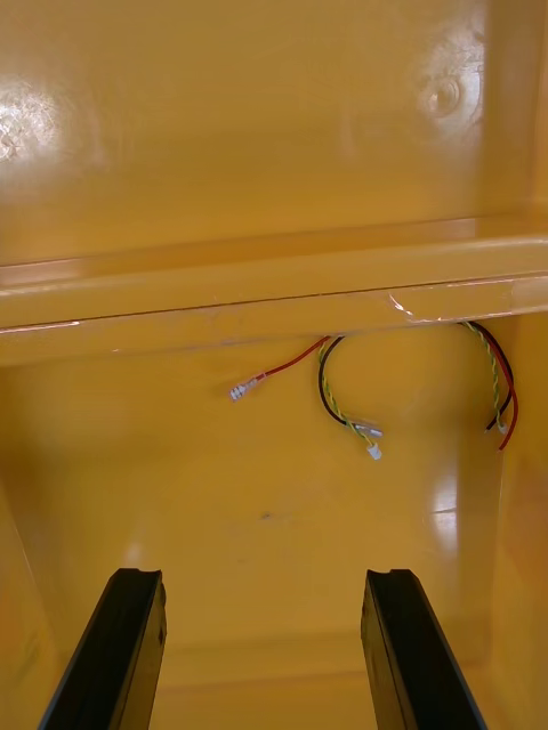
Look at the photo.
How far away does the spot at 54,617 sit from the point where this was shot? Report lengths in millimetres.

Looking through the camera, the spot at 54,617 is about 296 mm away.

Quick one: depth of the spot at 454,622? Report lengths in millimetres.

The picture puts the spot at 454,622 at a depth of 309 mm.

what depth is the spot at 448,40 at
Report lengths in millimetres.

From where the picture was taken, the spot at 448,40 is about 200 mm away.

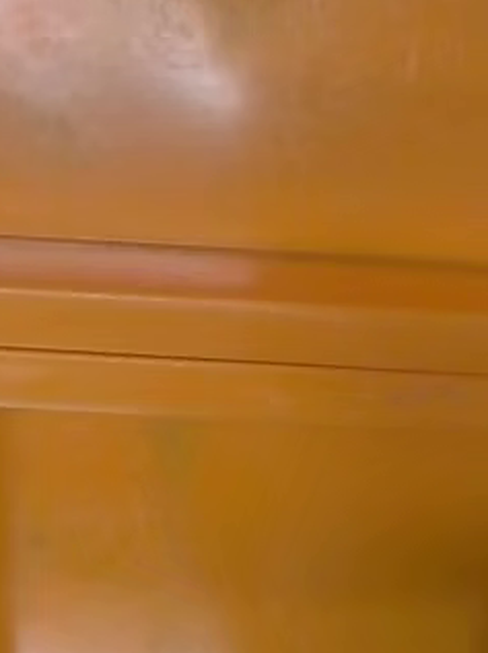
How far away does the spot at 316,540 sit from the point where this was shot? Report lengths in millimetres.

Looking through the camera, the spot at 316,540 is about 273 mm away.

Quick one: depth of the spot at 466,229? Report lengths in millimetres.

The picture puts the spot at 466,229 at a depth of 251 mm.

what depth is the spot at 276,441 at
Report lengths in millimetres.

From where the picture was taken, the spot at 276,441 is about 267 mm away.

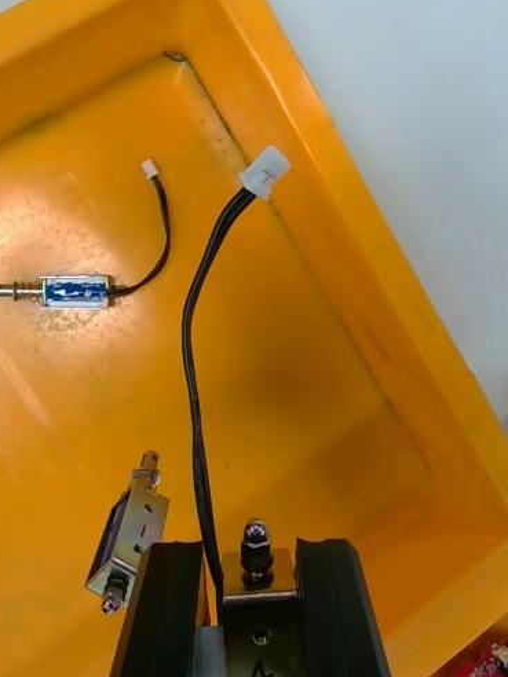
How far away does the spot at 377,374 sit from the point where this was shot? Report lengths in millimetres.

Looking through the camera, the spot at 377,374 is about 295 mm away.

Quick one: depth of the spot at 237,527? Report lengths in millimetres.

The picture puts the spot at 237,527 at a depth of 293 mm.

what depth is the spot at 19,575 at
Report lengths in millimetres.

From where the picture was taken, the spot at 19,575 is about 271 mm away.

